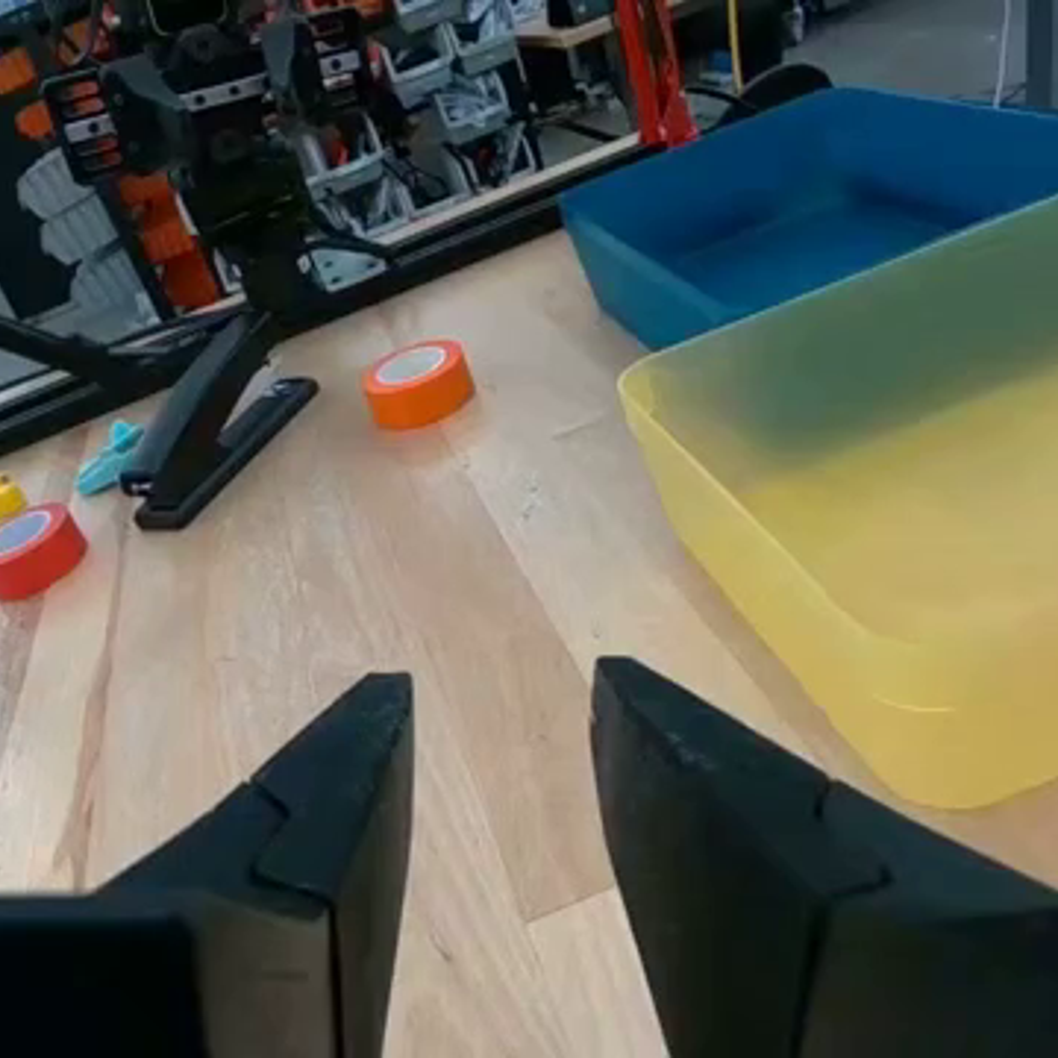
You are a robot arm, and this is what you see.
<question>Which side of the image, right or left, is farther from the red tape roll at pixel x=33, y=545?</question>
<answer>right</answer>
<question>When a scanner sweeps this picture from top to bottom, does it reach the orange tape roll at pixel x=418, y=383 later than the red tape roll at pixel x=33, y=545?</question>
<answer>no</answer>
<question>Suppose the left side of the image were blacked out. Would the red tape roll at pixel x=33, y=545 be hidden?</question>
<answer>yes</answer>
